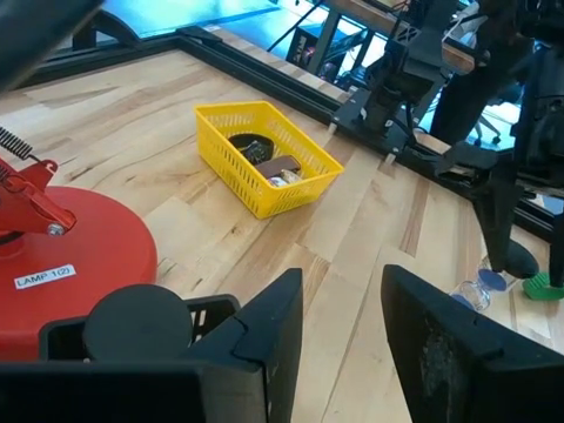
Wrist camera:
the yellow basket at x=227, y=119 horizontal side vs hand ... Left.
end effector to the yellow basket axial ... 37.8 cm.
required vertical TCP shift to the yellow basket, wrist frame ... Up: 0.7 cm.
